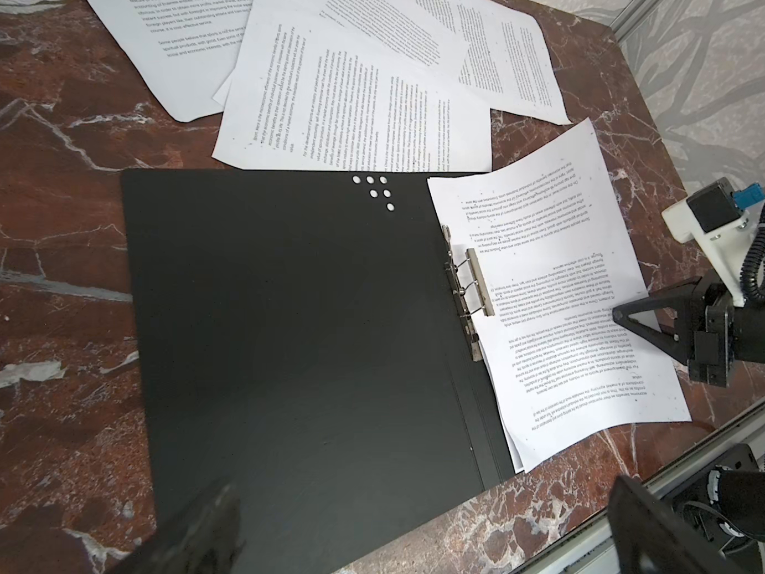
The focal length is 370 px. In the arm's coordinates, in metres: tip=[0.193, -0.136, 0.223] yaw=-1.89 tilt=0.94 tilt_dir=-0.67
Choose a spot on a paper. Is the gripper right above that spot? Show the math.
Paper: pixel (578, 378)
Spot straight below the gripper: (295, 469)
Offset right in the picture ≈ 0.293 m
Offset up in the picture ≈ 0.079 m
Picture right, in the arm's axes = (cos(yaw), sin(yaw)) = (cos(-1.89), sin(-1.89)) = (-0.314, -0.949)
Picture up, in the arm's axes = (-sin(yaw), cos(yaw)) = (0.949, -0.314)
Move = offset right × picture right + offset up × picture up = 0.293 × (-0.314, -0.949) + 0.079 × (0.949, -0.314) = (-0.017, -0.303) m
New position = tip + move = (0.193, -0.136) + (-0.017, -0.303) = (0.176, -0.439) m
Length of the move = √((-0.017)² + (-0.303)²) = 0.303 m
Lined up (within 0.02 m)? 0.303 ≥ 0.02, so no
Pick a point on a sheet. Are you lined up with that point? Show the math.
Sheet: pixel (334, 103)
Spot straight below the gripper: (295, 469)
Offset right in the picture ≈ 0.001 m
Offset up in the picture ≈ 0.329 m
Picture right, in the arm's axes = (cos(yaw), sin(yaw)) = (cos(-1.89), sin(-1.89)) = (-0.314, -0.949)
Picture up, in the arm's axes = (-sin(yaw), cos(yaw)) = (0.949, -0.314)
Move = offset right × picture right + offset up × picture up = 0.001 × (-0.314, -0.949) + 0.329 × (0.949, -0.314) = (0.312, -0.104) m
New position = tip + move = (0.193, -0.136) + (0.312, -0.104) = (0.505, -0.240) m
Length of the move = √(0.312² + (-0.104)²) = 0.329 m
Lined up (within 0.02 m)? 0.329 ≥ 0.02, so no
